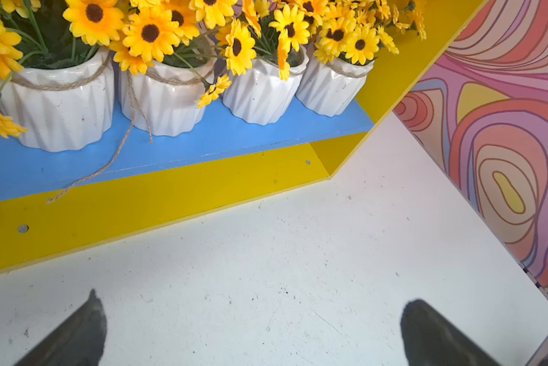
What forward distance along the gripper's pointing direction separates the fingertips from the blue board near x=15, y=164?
About 14.9 centimetres along the axis.
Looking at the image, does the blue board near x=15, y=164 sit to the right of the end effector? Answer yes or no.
No.
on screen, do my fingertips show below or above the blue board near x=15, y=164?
The fingertips appear below the blue board near x=15, y=164 in the photo.
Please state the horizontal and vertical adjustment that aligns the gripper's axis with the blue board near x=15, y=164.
It's 19.2 centimetres left and 3.5 centimetres down.
